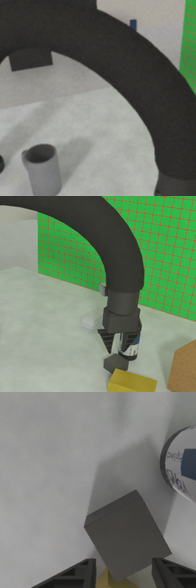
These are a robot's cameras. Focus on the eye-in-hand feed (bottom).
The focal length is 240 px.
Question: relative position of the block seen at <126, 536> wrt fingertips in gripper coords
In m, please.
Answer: 0.004 meters to the right; 0.006 meters up; 0.025 meters forward

